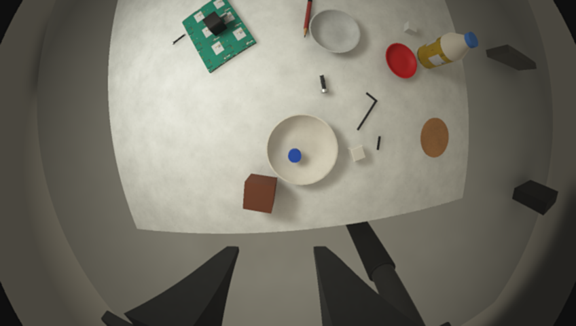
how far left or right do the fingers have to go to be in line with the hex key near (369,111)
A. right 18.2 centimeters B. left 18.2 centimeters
A. right 18.2 centimeters
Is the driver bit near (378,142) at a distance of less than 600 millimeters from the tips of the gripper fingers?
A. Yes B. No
A. Yes
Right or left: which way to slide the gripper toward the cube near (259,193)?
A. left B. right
A. left
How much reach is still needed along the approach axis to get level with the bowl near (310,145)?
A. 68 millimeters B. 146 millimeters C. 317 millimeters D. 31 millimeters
C. 317 millimeters
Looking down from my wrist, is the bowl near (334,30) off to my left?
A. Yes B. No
B. No
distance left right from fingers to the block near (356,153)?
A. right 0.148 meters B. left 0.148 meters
A. right 0.148 meters
